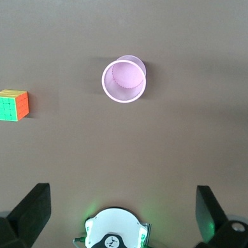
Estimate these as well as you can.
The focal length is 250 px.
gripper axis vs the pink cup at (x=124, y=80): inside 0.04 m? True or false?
False

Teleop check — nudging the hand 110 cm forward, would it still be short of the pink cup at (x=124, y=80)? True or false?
False

